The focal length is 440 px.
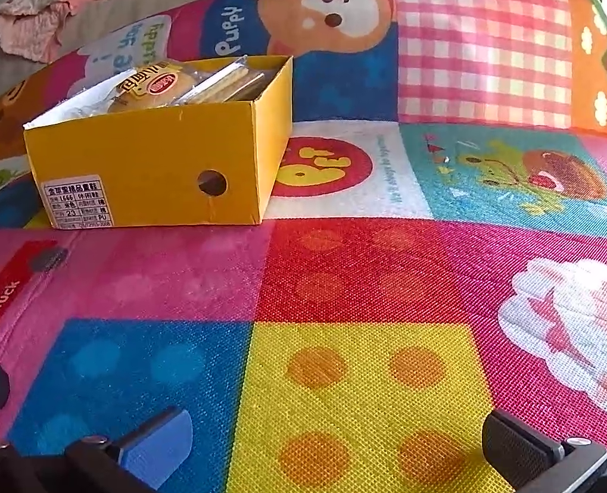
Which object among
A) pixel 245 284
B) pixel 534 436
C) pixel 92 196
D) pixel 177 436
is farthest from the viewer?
pixel 92 196

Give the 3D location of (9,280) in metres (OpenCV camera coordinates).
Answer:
(-0.187, 0.015, 0.238)

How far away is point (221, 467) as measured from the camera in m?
0.14

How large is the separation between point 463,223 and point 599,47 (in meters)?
0.34

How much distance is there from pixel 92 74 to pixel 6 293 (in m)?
0.32

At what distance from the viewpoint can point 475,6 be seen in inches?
15.72

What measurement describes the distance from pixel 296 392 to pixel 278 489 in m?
0.04

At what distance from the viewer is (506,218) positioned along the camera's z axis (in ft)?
0.93

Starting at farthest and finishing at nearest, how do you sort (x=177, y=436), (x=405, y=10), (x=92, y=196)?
(x=405, y=10) → (x=92, y=196) → (x=177, y=436)

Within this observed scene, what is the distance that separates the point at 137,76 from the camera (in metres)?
0.30

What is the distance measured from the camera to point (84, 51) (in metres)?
0.46

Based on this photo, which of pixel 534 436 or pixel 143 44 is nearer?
pixel 534 436

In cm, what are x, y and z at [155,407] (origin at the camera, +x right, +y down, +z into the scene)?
(-5.9, 6.1, 16.1)

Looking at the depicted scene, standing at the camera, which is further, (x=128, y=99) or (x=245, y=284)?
(x=128, y=99)

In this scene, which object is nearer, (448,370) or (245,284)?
(448,370)

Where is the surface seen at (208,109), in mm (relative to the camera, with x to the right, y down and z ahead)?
(-52, -76, 234)

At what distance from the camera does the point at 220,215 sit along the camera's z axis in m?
0.27

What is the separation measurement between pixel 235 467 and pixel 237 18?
0.43m

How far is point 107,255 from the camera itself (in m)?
0.26

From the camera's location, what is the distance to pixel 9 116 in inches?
17.82

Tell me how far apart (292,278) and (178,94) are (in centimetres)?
16.7

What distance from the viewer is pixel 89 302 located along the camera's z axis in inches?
8.57

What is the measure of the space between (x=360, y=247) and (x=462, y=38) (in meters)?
0.29
